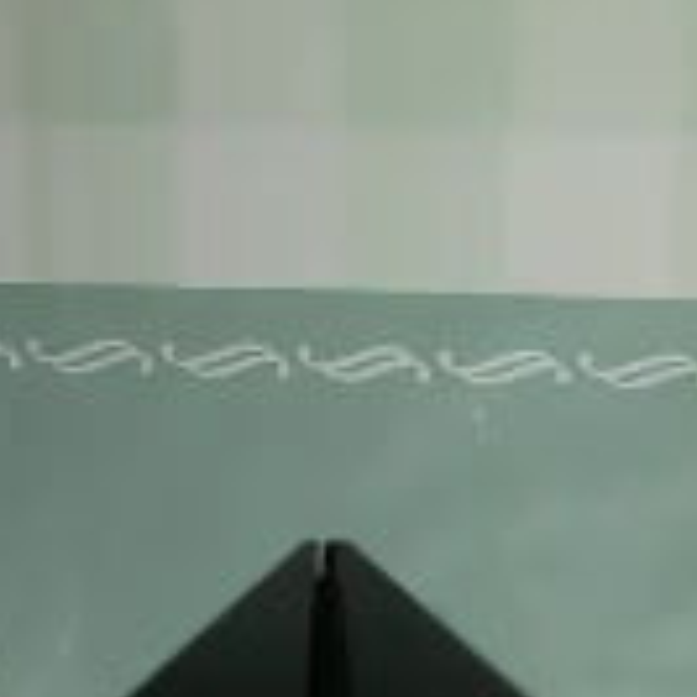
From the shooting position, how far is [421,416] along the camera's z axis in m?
0.324

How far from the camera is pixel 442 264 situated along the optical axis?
1.028ft

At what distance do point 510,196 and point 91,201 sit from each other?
10.8 cm

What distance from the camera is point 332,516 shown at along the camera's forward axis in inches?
13.07

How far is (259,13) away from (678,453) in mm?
160

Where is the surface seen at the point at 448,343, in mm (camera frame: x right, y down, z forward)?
(26, -1, 319)

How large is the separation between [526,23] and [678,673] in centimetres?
18.4

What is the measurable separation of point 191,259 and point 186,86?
0.045m

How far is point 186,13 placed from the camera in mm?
296

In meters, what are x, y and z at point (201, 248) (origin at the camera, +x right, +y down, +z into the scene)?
(-0.038, -0.026, 0.313)

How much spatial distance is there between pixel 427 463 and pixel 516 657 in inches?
2.52

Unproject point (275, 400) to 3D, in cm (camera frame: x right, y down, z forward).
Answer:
(-2.0, 1.4, 32.3)

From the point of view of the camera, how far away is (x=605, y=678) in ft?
1.126

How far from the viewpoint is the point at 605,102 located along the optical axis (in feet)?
0.987

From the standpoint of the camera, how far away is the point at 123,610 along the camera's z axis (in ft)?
1.123

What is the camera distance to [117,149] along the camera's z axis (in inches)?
12.06

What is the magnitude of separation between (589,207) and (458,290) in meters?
0.040

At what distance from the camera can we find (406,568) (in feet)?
1.106
